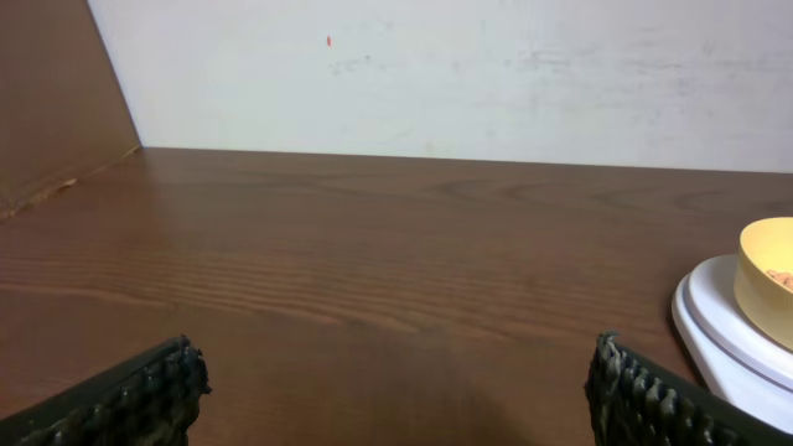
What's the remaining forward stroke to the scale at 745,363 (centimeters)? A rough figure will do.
12 cm
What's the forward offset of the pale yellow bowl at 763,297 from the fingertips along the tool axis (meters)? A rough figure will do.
0.14 m
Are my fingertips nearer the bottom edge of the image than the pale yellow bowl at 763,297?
yes
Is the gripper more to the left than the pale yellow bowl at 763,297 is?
yes
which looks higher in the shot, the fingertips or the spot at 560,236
the spot at 560,236
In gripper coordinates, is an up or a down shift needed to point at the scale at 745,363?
down
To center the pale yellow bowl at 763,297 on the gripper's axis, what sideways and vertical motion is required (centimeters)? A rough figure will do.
right 23 cm; down 8 cm
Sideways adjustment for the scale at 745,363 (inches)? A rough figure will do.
right 9 in
